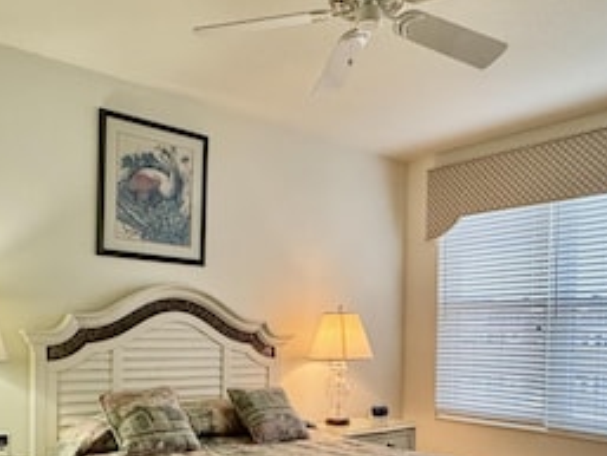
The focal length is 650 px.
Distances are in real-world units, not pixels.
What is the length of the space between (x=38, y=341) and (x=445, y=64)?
7.78 ft

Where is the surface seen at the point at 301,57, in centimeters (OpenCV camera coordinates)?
(-1, -77, 332)

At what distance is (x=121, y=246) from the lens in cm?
354

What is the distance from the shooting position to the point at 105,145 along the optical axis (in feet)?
11.6

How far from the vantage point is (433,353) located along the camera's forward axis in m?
4.68

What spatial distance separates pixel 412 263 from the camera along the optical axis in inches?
194

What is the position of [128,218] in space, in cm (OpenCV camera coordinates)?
(-95, -2, 358)

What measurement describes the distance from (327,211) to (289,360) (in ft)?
3.45

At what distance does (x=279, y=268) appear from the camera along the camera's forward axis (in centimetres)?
424

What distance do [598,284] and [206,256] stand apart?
7.62 ft

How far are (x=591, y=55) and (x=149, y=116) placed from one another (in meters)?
2.25

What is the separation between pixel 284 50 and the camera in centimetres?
324

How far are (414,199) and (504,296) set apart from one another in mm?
1072

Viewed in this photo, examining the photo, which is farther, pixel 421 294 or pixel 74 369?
pixel 421 294

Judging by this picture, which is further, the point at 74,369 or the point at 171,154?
the point at 171,154

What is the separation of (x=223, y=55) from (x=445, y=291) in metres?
2.35

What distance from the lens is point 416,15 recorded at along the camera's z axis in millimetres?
2317

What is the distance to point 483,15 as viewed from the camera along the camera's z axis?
2880 mm

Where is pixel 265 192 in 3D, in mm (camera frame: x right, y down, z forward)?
(-239, -186, 4227)

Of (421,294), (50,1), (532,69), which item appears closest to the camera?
(50,1)

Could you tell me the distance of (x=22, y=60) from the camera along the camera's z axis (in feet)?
11.0

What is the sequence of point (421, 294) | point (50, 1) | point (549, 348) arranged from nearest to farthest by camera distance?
point (50, 1) → point (549, 348) → point (421, 294)

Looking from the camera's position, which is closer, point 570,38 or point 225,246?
point 570,38
